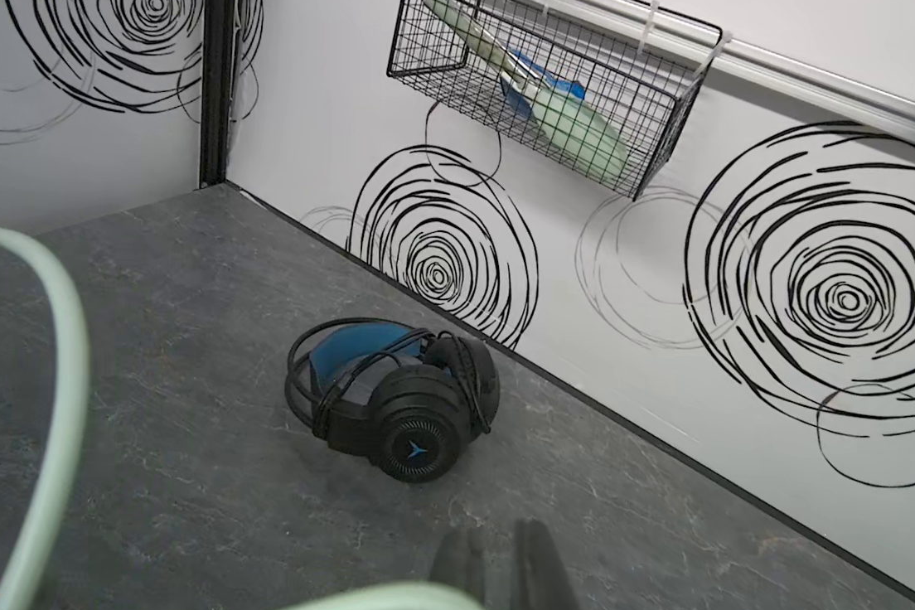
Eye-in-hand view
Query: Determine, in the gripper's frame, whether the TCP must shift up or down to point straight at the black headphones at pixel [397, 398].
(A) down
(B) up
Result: A
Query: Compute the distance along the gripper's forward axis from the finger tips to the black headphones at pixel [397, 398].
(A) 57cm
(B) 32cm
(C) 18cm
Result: B
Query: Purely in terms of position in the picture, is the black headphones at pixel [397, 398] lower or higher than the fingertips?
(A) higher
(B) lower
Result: A
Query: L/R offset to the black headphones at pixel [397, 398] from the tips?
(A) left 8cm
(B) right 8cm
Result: A
